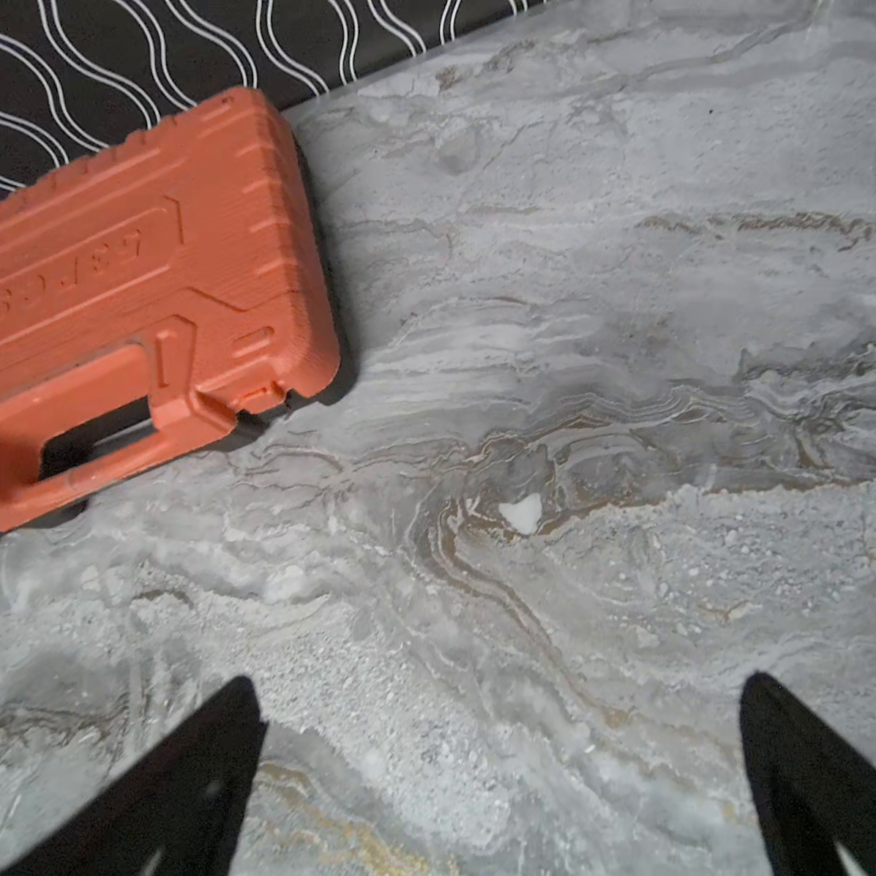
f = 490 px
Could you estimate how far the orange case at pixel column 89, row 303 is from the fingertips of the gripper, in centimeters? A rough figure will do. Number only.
30

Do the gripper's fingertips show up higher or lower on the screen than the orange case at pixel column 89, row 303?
lower

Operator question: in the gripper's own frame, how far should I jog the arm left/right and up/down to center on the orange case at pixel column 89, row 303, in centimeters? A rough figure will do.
left 22 / up 3

